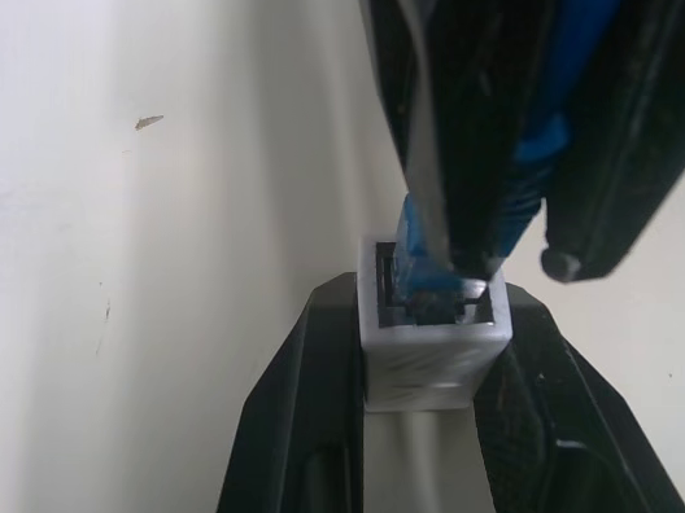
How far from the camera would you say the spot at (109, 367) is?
4.2 in
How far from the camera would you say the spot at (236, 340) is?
4.2 in
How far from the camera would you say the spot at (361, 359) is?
2.9 in
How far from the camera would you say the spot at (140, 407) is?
4.0 in
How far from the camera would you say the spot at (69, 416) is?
4.0 in
